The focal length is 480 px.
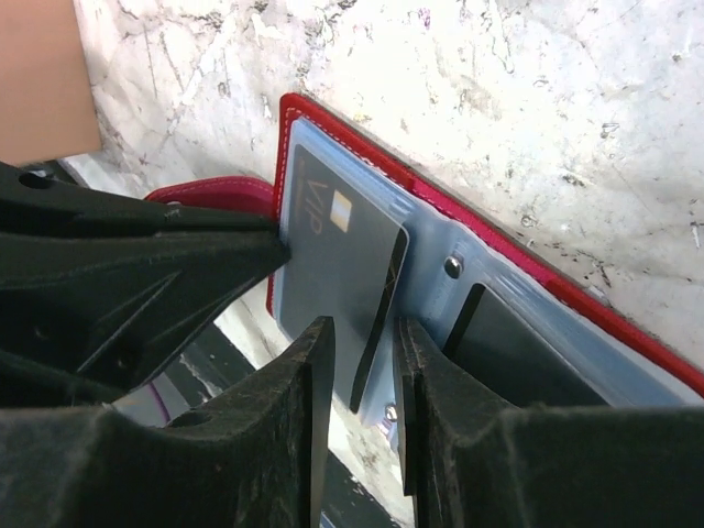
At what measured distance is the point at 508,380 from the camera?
12.1 cm

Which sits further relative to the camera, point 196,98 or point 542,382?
point 196,98

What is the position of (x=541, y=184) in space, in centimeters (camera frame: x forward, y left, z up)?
(10.3, -4.2, 1.8)

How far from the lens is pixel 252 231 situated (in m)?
0.178

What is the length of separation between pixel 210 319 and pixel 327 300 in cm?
4.6

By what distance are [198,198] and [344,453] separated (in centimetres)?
13.2

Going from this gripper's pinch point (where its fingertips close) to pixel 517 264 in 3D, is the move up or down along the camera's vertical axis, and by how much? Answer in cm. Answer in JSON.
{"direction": "up", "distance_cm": 1.9}

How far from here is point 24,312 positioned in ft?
0.511

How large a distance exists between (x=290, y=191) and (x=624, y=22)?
0.371ft

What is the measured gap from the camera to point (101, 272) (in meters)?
0.150

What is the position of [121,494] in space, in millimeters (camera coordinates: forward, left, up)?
(36, 17, -17)

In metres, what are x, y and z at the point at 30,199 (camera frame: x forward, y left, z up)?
(0.156, 0.100, 0.020)

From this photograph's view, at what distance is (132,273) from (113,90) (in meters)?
0.170

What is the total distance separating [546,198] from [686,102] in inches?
1.27

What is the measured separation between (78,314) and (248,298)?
0.089m

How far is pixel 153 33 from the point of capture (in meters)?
0.218

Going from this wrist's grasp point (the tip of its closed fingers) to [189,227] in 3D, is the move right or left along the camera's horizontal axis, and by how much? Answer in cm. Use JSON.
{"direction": "left", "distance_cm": 6.1}

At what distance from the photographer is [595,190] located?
0.094 meters

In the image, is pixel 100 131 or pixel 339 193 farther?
pixel 100 131

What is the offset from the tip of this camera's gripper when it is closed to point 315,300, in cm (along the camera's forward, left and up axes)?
(2.8, 1.8, 0.6)

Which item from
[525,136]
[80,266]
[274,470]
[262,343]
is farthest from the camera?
[262,343]

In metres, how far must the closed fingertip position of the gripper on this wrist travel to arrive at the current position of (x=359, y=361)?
0.025

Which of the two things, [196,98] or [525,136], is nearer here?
[525,136]

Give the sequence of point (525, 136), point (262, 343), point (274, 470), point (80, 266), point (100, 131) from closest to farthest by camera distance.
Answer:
point (274, 470) → point (525, 136) → point (80, 266) → point (262, 343) → point (100, 131)

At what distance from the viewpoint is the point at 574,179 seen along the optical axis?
9.7 cm

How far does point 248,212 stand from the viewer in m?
0.181

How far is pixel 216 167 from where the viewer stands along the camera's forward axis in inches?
8.59
